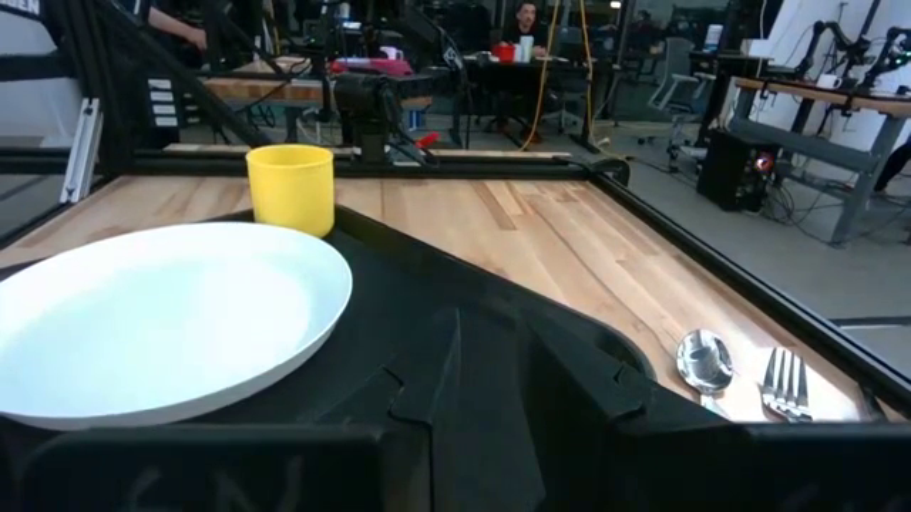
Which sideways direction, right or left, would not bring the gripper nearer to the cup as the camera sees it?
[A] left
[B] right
[B] right

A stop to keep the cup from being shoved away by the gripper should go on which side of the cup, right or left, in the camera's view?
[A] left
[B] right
[A] left

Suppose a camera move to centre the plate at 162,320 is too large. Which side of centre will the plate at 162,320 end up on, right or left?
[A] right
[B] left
[A] right

